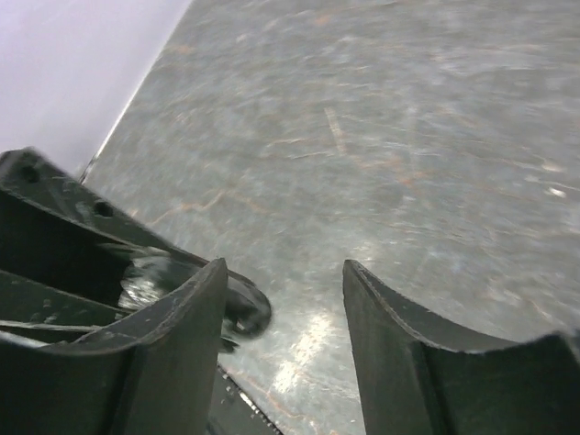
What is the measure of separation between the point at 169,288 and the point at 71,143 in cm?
61.1

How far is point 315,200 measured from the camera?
424 millimetres

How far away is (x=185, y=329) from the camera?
0.090 m

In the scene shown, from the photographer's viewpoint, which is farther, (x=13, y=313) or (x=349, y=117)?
(x=349, y=117)

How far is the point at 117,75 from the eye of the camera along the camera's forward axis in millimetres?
641

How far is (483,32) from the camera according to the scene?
15.02 inches

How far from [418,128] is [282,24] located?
10.28 inches

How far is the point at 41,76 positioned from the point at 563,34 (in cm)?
69.5

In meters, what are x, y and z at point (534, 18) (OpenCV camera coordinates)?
(0.249, -0.203, 0.363)

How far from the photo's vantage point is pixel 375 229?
1.265ft

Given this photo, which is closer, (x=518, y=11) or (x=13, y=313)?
(x=13, y=313)

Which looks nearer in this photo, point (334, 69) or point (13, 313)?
point (13, 313)

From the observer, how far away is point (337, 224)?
0.406 m

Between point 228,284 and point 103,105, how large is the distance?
2.049ft

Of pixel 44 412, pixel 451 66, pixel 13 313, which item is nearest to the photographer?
pixel 44 412

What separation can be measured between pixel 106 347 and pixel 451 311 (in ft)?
1.109

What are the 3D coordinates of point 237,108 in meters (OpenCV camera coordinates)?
(-0.075, -0.154, 0.507)

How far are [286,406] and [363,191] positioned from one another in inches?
9.78

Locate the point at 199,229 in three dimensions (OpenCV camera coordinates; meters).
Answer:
(-0.123, 0.017, 0.489)

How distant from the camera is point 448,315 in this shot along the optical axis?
338mm

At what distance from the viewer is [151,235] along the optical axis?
177 mm

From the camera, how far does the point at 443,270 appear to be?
13.72 inches

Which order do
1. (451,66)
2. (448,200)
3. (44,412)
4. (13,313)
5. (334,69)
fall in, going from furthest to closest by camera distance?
(334,69) > (451,66) > (448,200) > (13,313) > (44,412)
